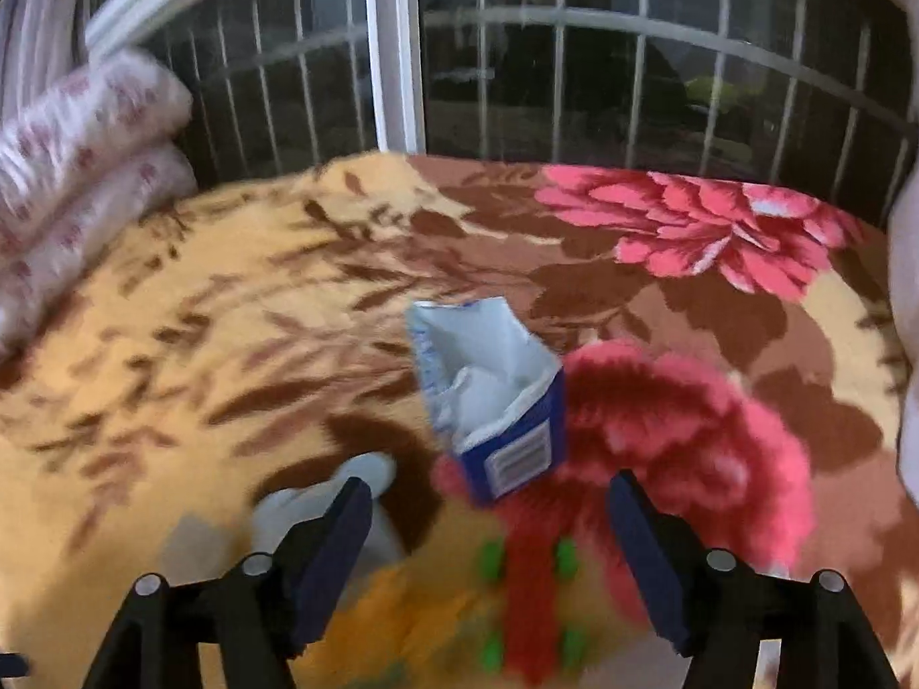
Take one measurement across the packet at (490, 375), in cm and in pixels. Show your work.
Actual span ≈ 8.5 cm
Edge pixels: (474, 301), (516, 489)
Span in the image = √((516 - 474)² + (489 - 301)²) = 193 px
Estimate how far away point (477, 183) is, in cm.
43.6
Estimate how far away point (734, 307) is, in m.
0.282
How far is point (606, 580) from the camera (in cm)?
16.1
